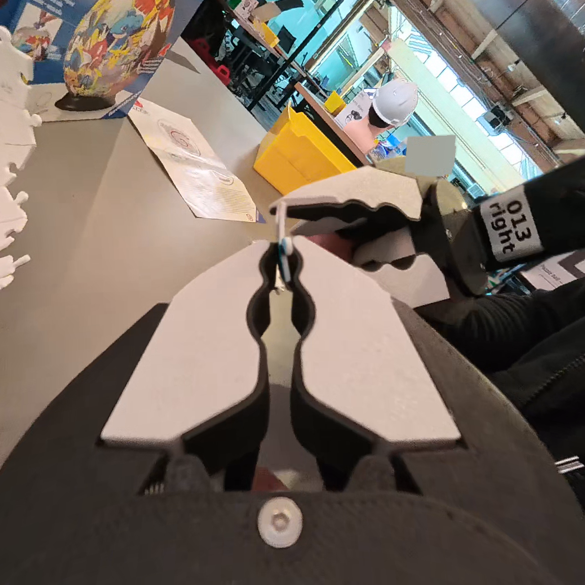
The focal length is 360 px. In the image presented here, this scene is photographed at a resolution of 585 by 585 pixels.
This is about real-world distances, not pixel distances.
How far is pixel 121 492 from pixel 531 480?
0.064m

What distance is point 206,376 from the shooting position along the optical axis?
0.246 feet

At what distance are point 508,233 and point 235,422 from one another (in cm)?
21.5

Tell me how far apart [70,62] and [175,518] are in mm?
318

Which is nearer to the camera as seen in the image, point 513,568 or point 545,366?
point 513,568

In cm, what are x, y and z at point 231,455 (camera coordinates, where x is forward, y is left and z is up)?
(7.5, 1.2, -3.3)

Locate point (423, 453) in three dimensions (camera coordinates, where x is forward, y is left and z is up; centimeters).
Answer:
(6.4, -2.2, -2.7)

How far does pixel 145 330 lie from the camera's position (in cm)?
8.5

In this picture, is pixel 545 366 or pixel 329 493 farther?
pixel 545 366

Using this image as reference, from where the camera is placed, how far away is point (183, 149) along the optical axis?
44.7cm

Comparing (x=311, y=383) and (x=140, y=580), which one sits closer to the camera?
(x=140, y=580)

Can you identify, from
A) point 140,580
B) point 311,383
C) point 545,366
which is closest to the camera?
point 140,580

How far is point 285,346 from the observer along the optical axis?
1.119 ft

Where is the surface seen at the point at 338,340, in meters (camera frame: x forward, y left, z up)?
(0.084, -0.010, -0.011)

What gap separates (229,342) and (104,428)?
2.9 centimetres

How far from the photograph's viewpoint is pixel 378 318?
90 millimetres

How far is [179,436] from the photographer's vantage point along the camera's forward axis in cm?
6.4

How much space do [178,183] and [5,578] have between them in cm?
37.8

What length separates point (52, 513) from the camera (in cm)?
5.5

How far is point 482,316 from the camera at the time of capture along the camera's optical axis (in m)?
0.407

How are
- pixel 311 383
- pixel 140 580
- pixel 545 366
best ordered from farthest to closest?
1. pixel 545 366
2. pixel 311 383
3. pixel 140 580

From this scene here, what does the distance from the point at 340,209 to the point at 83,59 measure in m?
0.252

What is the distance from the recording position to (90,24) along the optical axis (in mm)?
237
